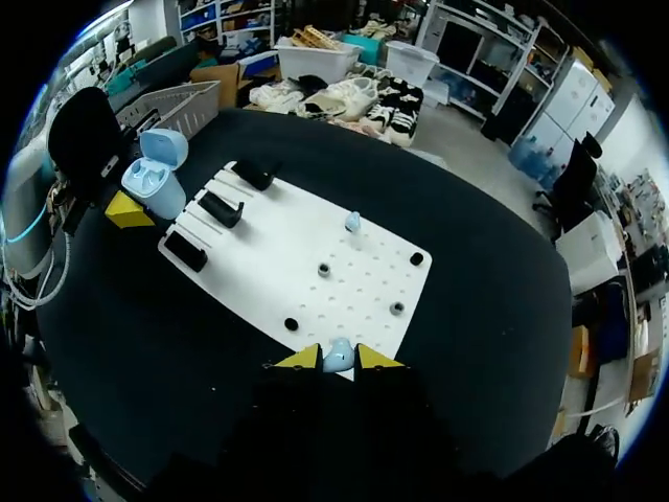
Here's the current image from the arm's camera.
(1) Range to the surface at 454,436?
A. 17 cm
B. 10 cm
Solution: A
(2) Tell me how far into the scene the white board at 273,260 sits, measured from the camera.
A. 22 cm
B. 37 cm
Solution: A
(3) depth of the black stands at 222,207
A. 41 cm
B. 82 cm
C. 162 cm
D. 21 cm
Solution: D
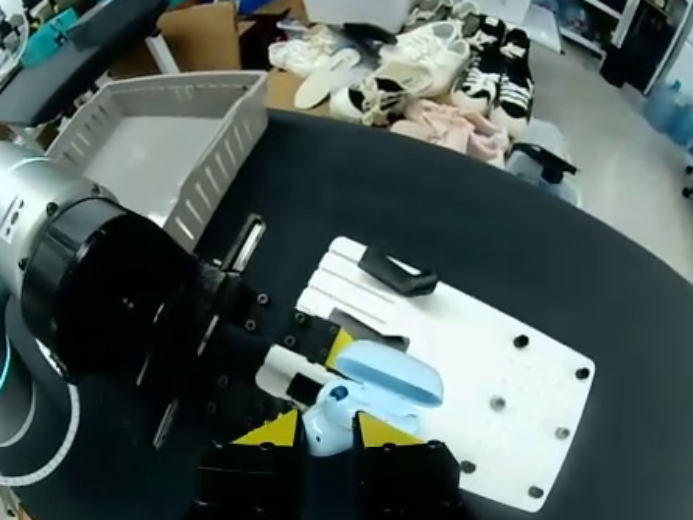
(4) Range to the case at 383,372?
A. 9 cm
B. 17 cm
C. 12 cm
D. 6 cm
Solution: C
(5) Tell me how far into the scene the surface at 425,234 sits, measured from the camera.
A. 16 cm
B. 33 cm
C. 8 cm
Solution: B
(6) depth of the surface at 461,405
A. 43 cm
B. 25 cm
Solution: B
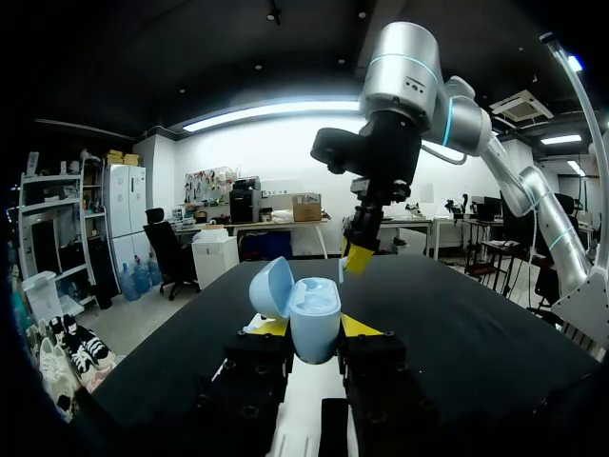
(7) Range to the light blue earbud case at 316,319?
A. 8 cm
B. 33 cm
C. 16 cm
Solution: A
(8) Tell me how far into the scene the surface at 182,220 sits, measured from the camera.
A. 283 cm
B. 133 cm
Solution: A
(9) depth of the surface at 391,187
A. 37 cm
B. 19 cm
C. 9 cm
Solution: B
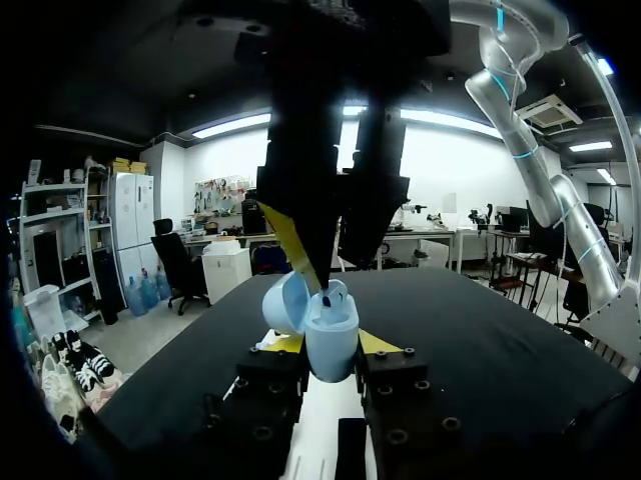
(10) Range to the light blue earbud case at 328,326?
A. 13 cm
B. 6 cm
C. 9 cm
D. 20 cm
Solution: C
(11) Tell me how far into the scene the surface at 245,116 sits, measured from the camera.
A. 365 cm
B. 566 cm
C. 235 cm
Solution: C
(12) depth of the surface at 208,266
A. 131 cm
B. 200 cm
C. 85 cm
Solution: B
